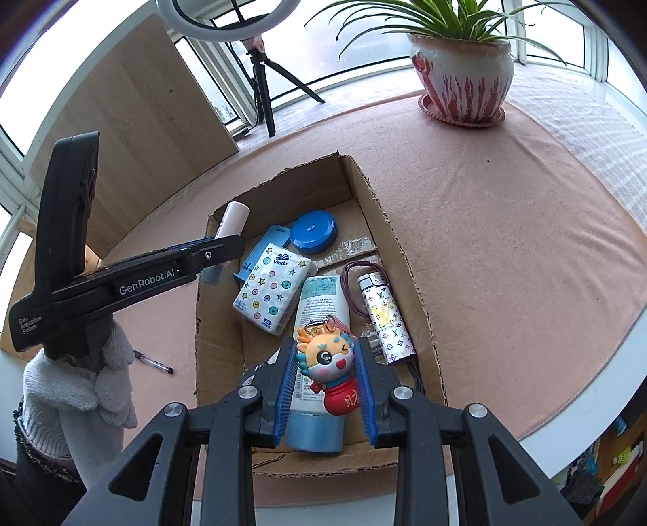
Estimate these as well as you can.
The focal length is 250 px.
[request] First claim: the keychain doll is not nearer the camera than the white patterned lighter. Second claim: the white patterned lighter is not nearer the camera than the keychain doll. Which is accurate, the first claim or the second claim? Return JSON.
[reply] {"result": "the second claim"}
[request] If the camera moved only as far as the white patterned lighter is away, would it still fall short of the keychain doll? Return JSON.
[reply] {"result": "no"}
